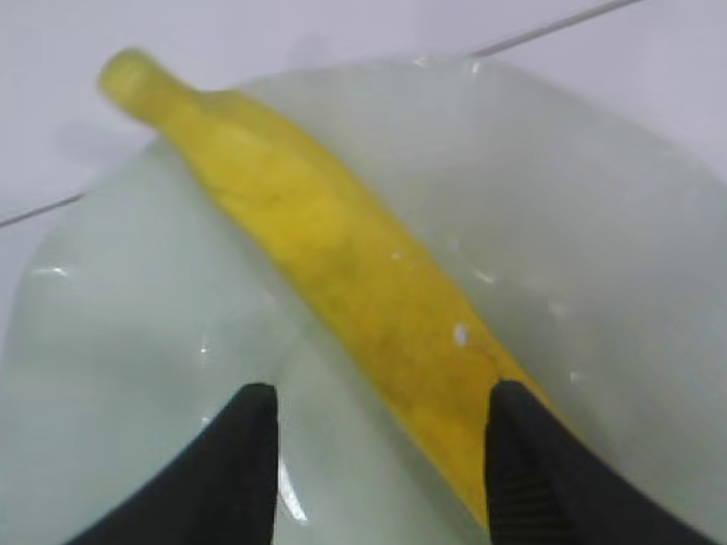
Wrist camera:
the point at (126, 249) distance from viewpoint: 20.9 centimetres
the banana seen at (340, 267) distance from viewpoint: 19.8 centimetres
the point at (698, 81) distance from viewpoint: 26.8 centimetres
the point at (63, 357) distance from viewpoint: 19.7 centimetres
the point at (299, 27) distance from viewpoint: 28.6 centimetres
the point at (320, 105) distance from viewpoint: 21.3 centimetres
